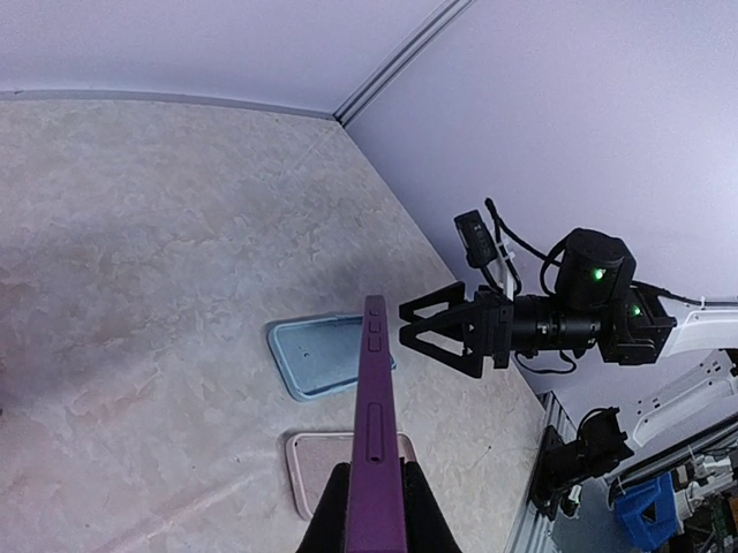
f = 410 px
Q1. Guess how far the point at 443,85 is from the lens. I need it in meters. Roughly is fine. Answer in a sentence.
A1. From the viewpoint of this photo, the point at 443,85 is 0.74 meters away.

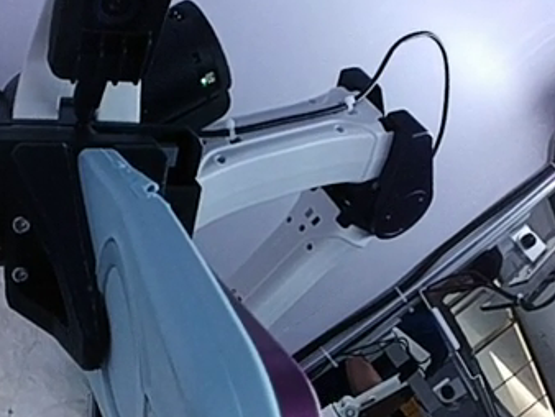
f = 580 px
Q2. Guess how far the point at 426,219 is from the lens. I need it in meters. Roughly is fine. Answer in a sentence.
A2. From the viewpoint of this photo, the point at 426,219 is 0.85 meters away.

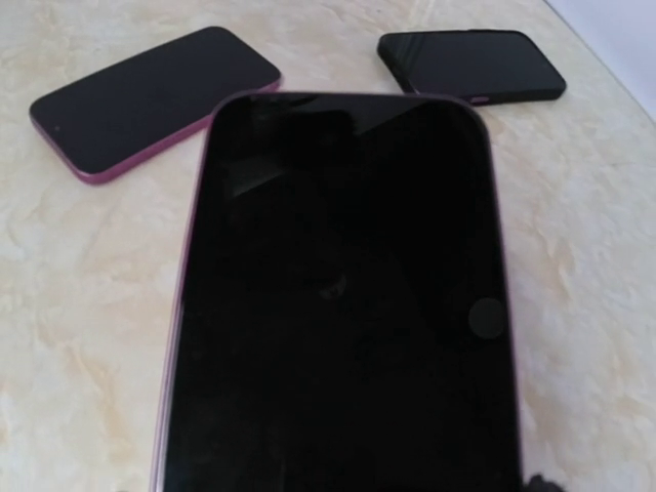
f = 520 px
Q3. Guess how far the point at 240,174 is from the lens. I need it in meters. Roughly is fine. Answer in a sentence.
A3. From the viewpoint of this photo, the point at 240,174 is 0.12 meters away.

